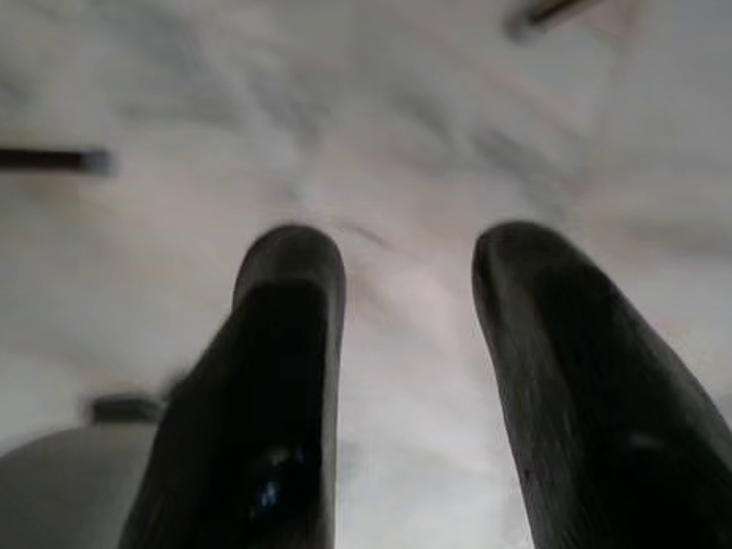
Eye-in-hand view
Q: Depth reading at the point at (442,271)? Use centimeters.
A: ~65.4 cm
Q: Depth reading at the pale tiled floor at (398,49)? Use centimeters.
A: ~70.2 cm
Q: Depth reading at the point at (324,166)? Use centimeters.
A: ~64.3 cm
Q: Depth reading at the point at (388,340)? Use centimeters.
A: ~64.0 cm
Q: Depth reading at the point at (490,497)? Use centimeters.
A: ~64.9 cm
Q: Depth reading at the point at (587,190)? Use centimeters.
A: ~71.7 cm
